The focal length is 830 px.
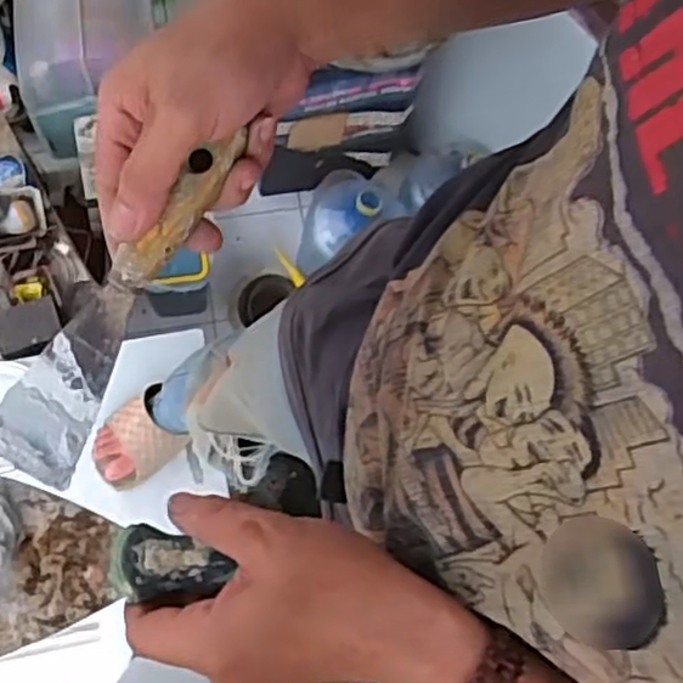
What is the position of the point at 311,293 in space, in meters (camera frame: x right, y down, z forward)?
(-0.023, -0.034, 0.569)

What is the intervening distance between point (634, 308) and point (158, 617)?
8.34 inches

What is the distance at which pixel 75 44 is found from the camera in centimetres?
184.0

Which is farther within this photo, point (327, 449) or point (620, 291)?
point (327, 449)

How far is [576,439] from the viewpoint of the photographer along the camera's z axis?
288 mm

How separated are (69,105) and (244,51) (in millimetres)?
1840

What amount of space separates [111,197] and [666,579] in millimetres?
251

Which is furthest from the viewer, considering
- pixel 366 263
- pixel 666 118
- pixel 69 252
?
pixel 69 252

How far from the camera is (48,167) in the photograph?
7.440ft

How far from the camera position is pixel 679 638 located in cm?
25.3

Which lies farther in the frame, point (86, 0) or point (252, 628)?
point (86, 0)

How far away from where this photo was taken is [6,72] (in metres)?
1.921

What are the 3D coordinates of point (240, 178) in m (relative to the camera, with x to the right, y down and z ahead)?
(-0.044, -0.070, 0.346)

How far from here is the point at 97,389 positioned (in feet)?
1.142

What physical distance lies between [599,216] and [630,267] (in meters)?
0.019

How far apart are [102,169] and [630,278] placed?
0.214 meters

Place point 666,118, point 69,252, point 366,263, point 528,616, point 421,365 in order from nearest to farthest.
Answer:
point 666,118, point 528,616, point 421,365, point 366,263, point 69,252

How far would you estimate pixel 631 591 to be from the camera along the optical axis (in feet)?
0.878

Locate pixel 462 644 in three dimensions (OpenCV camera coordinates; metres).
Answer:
(0.042, 0.111, 0.315)

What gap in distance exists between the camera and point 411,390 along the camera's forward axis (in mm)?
342

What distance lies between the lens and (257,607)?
0.315 m

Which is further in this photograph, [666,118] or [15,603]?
[15,603]

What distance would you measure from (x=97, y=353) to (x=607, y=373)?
0.662ft
